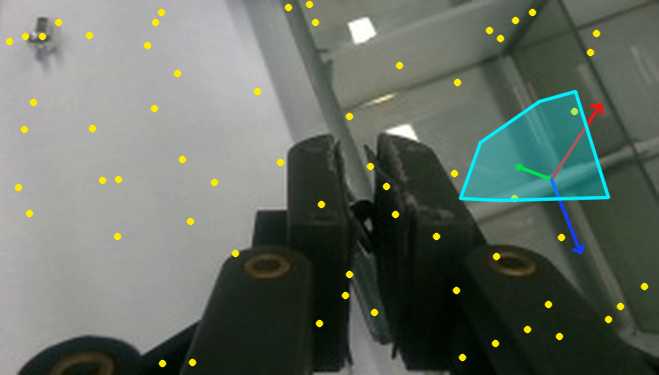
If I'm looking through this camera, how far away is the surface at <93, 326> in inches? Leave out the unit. 6.6
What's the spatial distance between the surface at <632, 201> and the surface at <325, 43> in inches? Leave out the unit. 4.1
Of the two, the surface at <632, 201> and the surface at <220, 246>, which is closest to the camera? surface at <632, 201>
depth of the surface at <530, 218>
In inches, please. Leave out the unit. 6.7
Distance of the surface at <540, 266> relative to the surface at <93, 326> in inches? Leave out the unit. 5.6
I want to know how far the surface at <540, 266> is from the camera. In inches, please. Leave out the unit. 2.9
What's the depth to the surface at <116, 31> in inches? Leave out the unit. 7.4
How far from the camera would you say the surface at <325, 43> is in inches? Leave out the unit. 7.2
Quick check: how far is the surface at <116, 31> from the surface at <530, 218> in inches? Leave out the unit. 6.0
